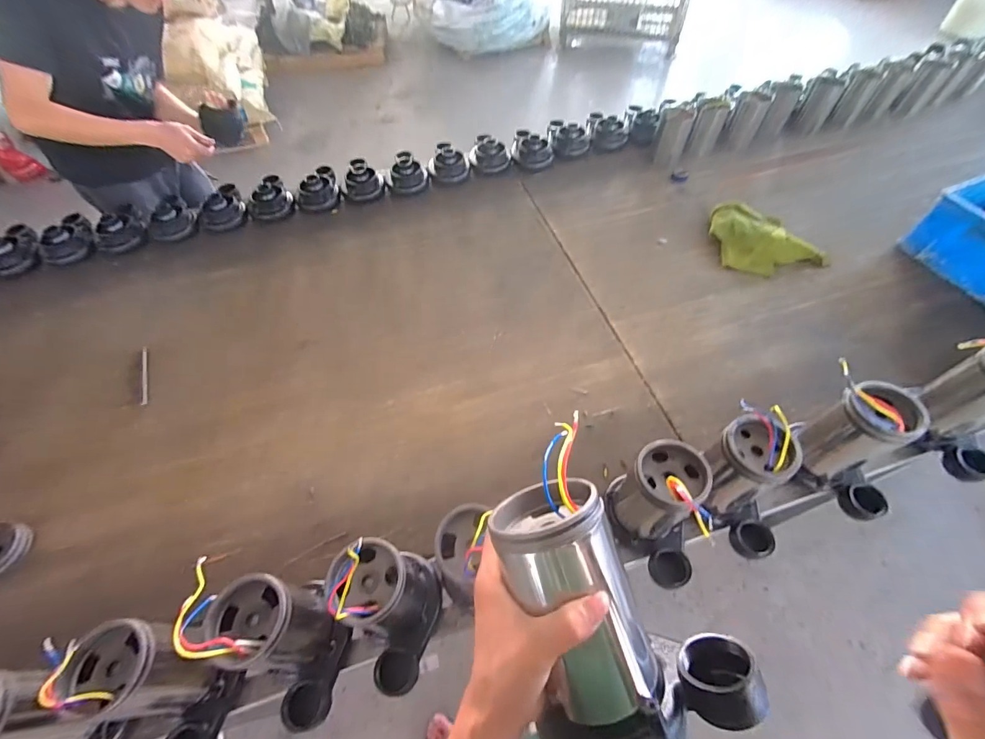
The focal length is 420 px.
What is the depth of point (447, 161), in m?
1.175
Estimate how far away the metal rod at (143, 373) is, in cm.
85.1
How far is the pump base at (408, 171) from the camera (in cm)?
118.7
